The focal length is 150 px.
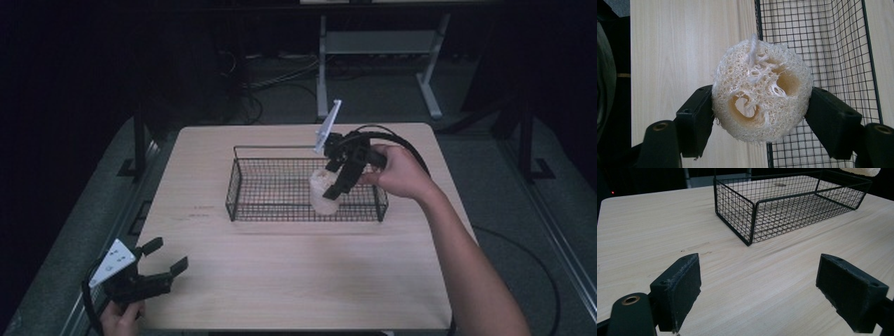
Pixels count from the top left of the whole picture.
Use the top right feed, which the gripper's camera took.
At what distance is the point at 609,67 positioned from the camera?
365mm

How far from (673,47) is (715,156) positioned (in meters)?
0.216

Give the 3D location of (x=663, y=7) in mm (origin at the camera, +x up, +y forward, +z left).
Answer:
(149, 297, 161)

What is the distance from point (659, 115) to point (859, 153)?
11.68 inches

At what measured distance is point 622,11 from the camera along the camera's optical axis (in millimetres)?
863

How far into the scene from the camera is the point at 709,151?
27.0cm

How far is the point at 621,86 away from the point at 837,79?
1.596ft

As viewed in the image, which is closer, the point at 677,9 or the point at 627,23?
the point at 677,9

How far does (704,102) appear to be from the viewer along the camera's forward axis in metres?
0.078

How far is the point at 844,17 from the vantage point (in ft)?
0.940

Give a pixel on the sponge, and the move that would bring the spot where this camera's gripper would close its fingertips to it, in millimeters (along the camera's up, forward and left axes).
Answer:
(761, 105), offset (-5, -30, 0)

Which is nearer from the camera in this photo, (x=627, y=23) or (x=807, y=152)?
(x=807, y=152)

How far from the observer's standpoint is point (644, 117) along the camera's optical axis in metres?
0.277

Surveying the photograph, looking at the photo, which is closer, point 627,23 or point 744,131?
point 744,131

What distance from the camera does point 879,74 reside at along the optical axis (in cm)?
27.6

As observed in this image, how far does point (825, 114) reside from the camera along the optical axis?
0.076 m

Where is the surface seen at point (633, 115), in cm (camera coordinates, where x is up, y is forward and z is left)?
(-5.9, 27.7, 20.6)

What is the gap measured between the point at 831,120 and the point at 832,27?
27.7 centimetres
